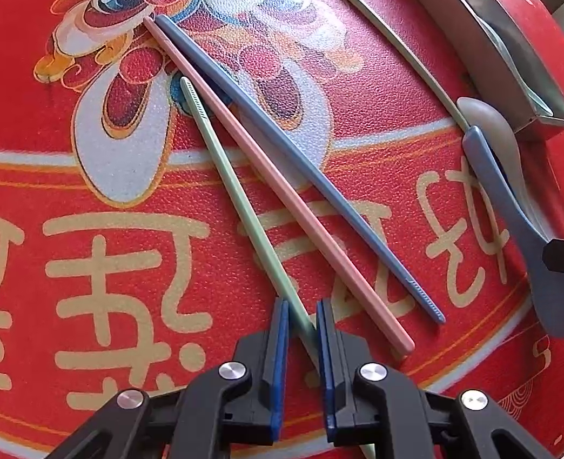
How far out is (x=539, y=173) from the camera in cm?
21.0

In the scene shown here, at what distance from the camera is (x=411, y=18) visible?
225mm

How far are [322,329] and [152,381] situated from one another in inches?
2.71

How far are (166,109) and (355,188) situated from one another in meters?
0.099

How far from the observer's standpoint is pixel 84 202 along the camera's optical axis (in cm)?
12.4

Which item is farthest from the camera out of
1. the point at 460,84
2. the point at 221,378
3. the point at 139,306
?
the point at 460,84

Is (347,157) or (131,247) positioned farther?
(347,157)

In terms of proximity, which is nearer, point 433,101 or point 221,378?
point 221,378

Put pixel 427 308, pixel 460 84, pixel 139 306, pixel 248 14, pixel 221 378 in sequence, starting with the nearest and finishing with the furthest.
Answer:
pixel 221 378
pixel 139 306
pixel 427 308
pixel 248 14
pixel 460 84

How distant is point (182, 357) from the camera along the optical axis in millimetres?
117

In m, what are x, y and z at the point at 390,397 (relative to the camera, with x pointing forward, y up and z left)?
(0.069, -0.040, -0.025)

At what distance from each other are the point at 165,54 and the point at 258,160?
0.083 meters

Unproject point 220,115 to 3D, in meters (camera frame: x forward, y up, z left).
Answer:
(0.149, 0.053, 0.029)

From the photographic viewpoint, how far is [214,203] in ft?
0.453

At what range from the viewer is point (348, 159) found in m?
0.161

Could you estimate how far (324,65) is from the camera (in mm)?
178

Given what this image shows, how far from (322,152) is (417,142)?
0.063m

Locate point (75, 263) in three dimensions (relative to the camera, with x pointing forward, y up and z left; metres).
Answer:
(0.116, -0.014, 0.084)

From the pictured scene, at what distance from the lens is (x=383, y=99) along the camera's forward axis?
7.14 inches

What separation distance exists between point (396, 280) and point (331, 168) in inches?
2.42

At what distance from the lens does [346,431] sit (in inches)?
2.59

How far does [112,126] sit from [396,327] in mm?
158

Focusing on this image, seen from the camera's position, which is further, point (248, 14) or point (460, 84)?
point (460, 84)
